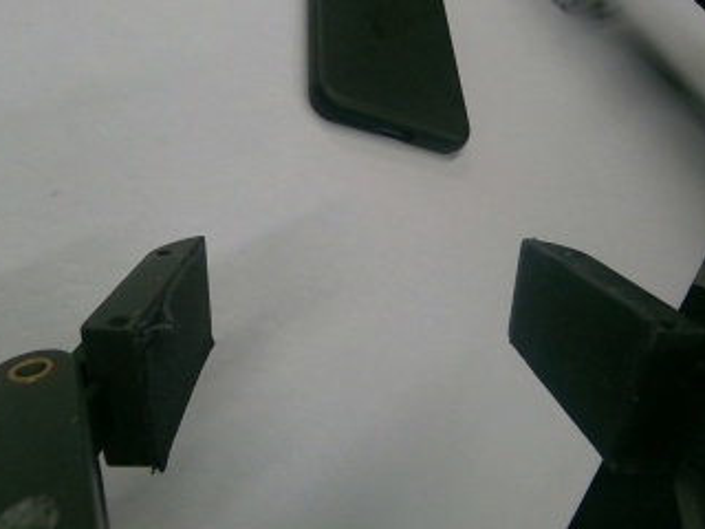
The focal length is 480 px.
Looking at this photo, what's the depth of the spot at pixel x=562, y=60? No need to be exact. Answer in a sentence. The spot at pixel x=562, y=60 lies at roughly 315mm from the camera.
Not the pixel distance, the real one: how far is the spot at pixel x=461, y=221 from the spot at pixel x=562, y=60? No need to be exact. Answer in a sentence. The spot at pixel x=562, y=60 lies at a distance from the spot at pixel x=461, y=221 of about 176mm.
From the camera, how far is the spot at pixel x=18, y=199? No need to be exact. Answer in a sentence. The spot at pixel x=18, y=199 lies at roughly 130mm from the camera.
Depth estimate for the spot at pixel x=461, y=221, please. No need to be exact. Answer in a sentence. The spot at pixel x=461, y=221 lies at roughly 210mm from the camera.
